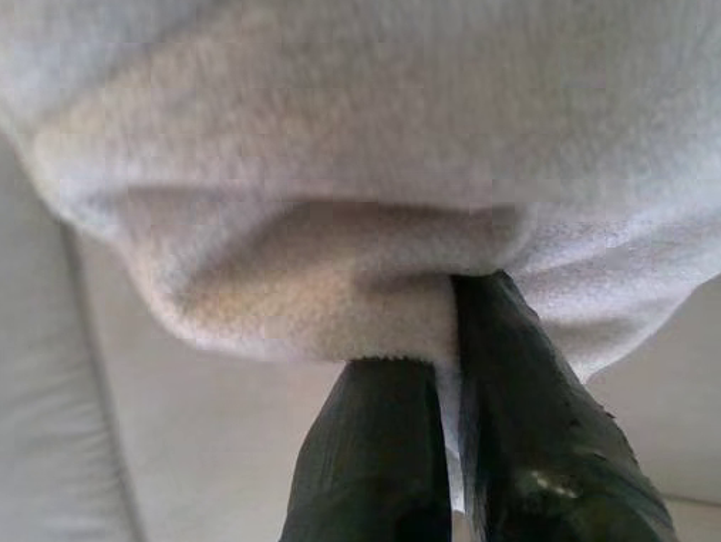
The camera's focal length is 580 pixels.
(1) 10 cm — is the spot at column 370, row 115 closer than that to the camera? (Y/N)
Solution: Y
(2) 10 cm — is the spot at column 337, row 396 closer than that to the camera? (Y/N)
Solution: Y
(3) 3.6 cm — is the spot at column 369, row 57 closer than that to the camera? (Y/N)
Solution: N
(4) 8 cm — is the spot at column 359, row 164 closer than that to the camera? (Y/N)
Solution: Y
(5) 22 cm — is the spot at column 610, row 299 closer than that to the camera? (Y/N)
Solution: Y
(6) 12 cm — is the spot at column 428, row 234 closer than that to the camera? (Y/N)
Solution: Y
